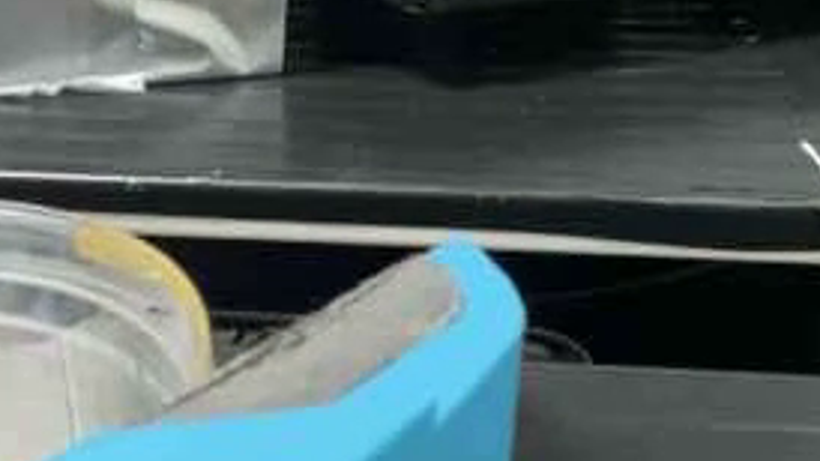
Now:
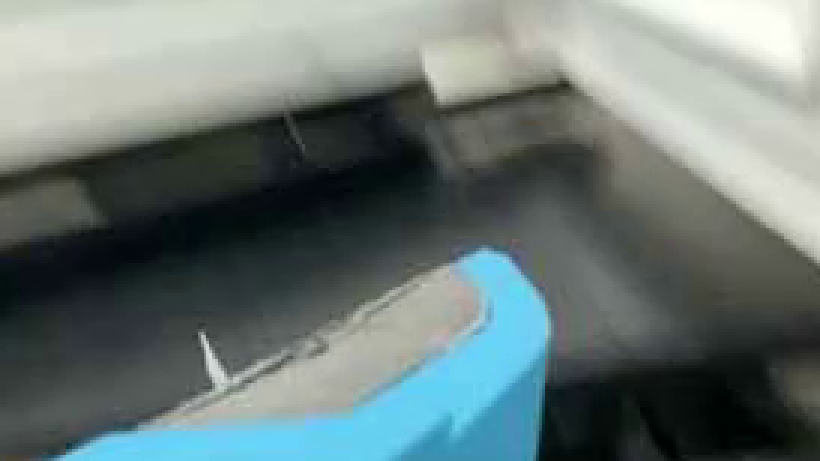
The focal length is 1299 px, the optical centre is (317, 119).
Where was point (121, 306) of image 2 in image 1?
[674, 60]
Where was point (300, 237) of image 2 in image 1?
out of view
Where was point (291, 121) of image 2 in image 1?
out of view
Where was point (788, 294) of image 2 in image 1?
out of view
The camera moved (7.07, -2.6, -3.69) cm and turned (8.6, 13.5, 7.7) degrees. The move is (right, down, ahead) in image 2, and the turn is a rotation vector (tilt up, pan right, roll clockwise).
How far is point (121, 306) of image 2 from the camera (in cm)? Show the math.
Match in image 1: (674, 60)
Lens distortion: small
With the camera's turn undone = (674, 60) rotated by (-8.6, -13.5, -7.7) degrees = (362, 229)
Disparity in x = 362 - 121 = 241 px
Pixels from centre = 362 - 317 = 45 px
Depth = (focal length * move right - pixels from centre * move ahead) / disparity = (1299 * 7.07 - 45 * (-3.69)) / 241 = (9183.93 - (-166.05)) / 241 = 9349.98 / 241 = 38.8 cm
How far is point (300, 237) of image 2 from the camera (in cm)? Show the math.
Match in image 1: out of view, so can't triangulate
Depth ~ 43.8 cm
